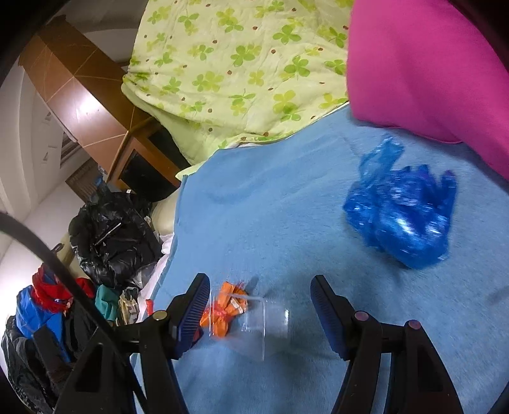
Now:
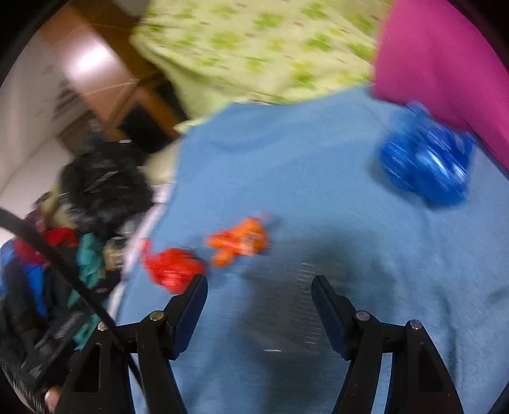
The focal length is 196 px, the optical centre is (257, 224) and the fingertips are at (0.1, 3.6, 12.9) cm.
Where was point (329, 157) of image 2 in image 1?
[306, 208]
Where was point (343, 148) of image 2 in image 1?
[320, 196]
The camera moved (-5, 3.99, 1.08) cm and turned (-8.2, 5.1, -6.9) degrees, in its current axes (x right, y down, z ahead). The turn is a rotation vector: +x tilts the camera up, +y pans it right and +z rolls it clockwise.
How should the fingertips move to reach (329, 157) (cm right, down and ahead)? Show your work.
Same point in image 1: (306, 208)
Lens distortion: too large to triangulate
Estimated depth ≈ 24.2 cm
Right of the camera ≈ 9.7 cm
Down from the camera ≈ -9.2 cm
Offset = (right, down, depth) - fingertips = (9.7, -9.2, 24.2) - (0.1, 3.6, 12.9) = (9.6, -12.8, 11.3) cm
Between the fingers? no
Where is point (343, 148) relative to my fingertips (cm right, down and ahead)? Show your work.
Same point in image 1: (320, 196)
Lens distortion: too large to triangulate
Estimated depth ≈ 23.6 cm
Right of the camera ≈ 11.8 cm
Down from the camera ≈ -10.5 cm
Offset = (right, down, depth) - fingertips = (11.8, -10.5, 23.6) - (0.1, 3.6, 12.9) = (11.7, -14.1, 10.7) cm
Between the fingers? no
